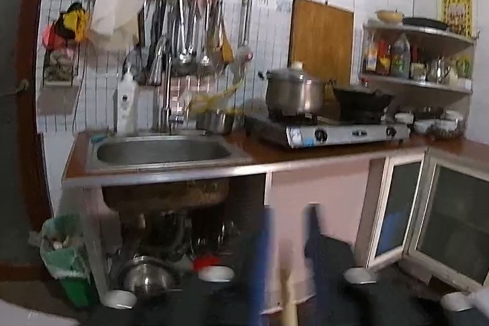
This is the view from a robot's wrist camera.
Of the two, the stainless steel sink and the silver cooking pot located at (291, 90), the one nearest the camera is the stainless steel sink.
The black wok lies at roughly 144.3 centimeters from the camera.
